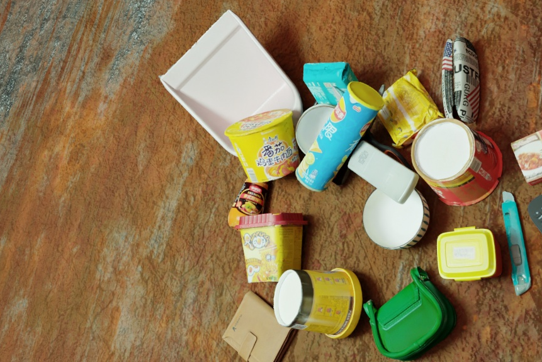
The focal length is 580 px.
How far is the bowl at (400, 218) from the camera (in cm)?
100.1
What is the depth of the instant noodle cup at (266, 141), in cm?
113.3
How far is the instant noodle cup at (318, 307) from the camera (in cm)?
98.5
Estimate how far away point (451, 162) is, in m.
0.908
